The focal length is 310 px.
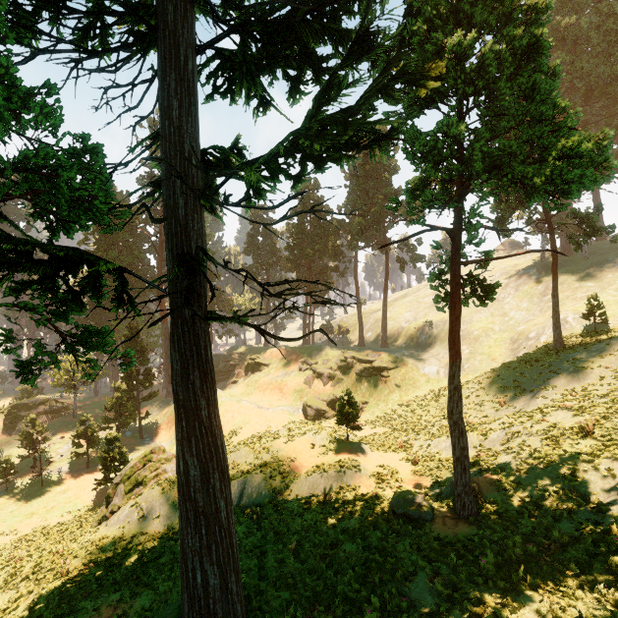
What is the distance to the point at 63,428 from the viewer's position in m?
45.9

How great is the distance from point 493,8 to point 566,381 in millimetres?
22421

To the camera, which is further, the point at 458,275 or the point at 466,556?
the point at 458,275

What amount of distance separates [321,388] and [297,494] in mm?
27406

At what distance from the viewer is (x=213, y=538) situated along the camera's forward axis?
10.0 meters

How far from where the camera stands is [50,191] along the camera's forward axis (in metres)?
9.48

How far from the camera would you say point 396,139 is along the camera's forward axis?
42.2ft

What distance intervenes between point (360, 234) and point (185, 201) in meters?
42.3

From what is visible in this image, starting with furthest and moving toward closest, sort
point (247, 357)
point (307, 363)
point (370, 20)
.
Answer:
point (247, 357)
point (307, 363)
point (370, 20)

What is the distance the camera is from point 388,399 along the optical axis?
38699 millimetres

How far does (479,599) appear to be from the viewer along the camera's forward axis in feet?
27.6

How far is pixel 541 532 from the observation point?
10.8m

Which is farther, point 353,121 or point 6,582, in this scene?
point 6,582

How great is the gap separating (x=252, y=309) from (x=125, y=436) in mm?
44584

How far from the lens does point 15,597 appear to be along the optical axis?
51.6ft

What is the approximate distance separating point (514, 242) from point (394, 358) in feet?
189

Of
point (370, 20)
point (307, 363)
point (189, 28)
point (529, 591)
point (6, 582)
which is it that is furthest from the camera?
point (307, 363)

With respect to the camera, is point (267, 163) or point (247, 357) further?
point (247, 357)

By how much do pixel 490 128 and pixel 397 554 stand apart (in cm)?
1691

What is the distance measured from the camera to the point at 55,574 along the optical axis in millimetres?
16344

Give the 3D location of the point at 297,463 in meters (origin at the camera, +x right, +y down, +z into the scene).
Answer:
(-0.75, 9.72, 19.88)

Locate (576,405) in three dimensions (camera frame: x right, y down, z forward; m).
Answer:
(14.75, 5.31, 17.41)

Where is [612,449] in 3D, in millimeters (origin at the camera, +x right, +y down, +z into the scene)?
(12174, 5630, 12659)
